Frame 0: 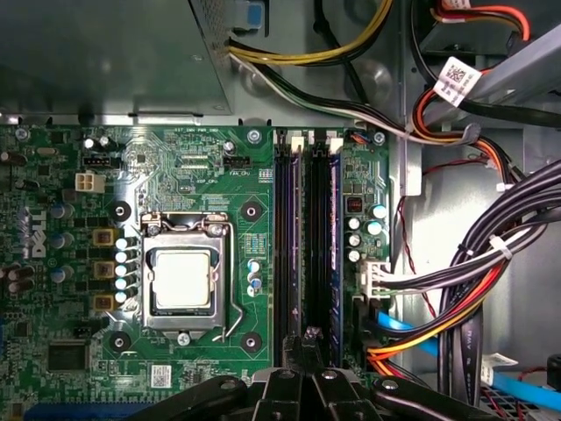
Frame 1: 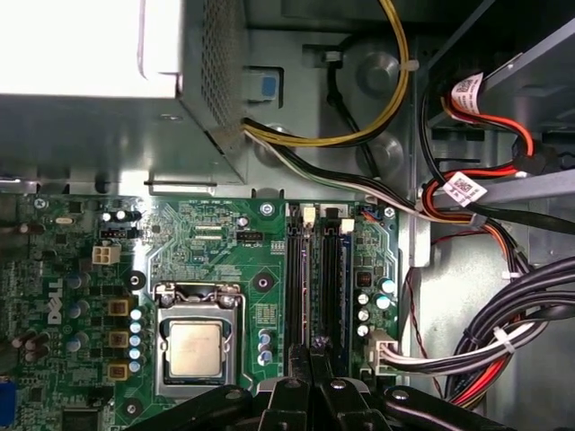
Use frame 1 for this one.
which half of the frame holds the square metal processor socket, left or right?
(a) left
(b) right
(a)
